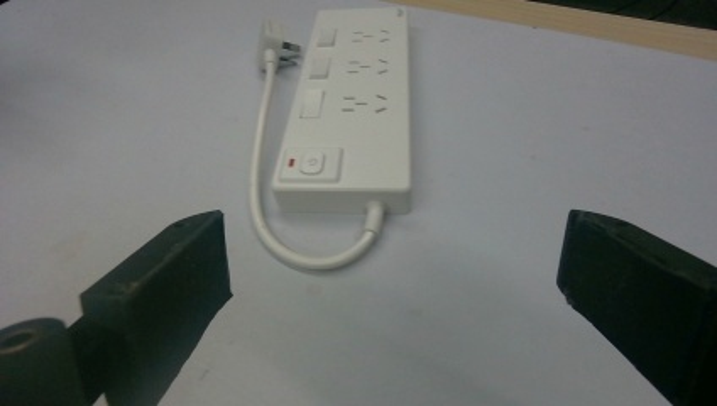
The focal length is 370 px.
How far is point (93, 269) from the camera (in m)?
0.23
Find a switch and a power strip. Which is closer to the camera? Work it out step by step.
Switch: pixel (315, 93), depth ≈ 27.2 cm
Power strip: pixel (342, 170), depth ≈ 22.7 cm
Compare the depths: 22.7 < 27.2
Closer to the camera: power strip
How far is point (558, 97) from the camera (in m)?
0.29
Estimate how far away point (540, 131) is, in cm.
26.6
